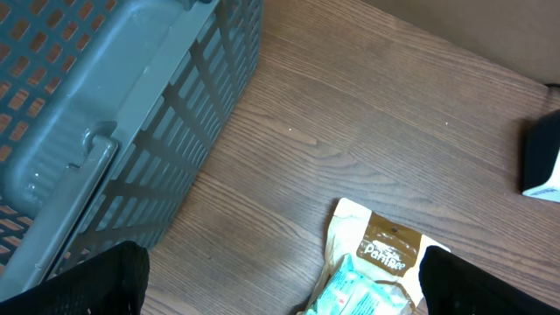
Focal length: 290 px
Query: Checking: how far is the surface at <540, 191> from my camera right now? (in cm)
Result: 37.7 centimetres from the camera.
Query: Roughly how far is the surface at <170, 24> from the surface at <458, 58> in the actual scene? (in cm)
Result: ~46.1 centimetres
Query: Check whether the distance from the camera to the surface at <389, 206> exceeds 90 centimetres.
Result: no
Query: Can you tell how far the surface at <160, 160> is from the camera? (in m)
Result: Close to 0.230 metres.
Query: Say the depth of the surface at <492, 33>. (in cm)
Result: 41.9 centimetres from the camera.
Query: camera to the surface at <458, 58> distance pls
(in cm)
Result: Its depth is about 45.4 centimetres.
